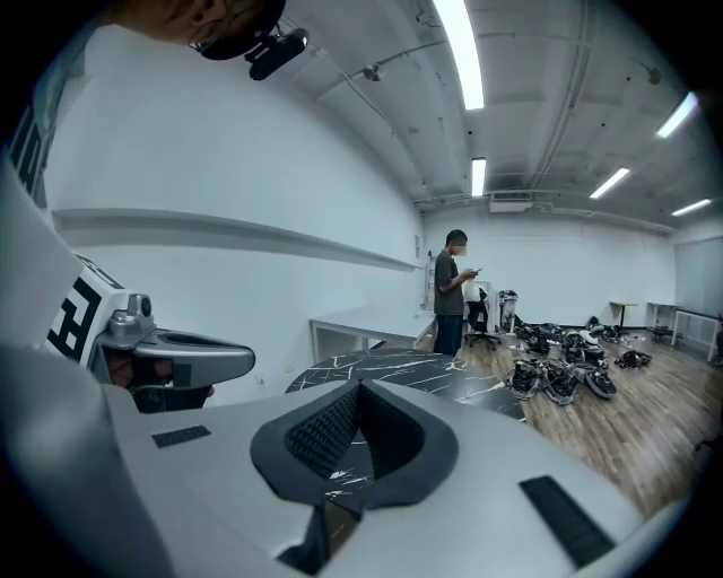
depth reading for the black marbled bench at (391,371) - 0.66 m
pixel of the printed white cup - can't see any printed white cup
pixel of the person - (452,287)
